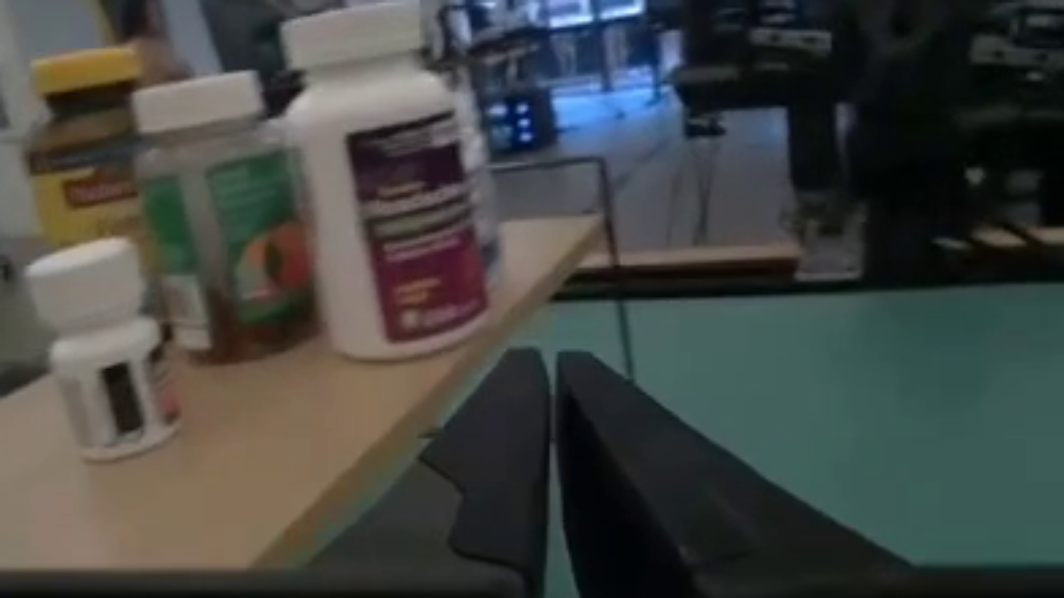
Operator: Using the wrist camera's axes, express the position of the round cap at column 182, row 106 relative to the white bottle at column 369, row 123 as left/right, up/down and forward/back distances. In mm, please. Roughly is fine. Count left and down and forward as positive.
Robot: 78, -12, 39
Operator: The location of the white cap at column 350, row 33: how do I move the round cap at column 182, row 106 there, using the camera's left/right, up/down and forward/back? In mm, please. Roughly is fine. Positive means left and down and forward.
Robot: -71, -20, -37
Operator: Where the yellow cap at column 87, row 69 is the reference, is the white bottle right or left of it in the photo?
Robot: right
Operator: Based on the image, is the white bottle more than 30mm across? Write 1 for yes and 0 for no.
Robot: 1
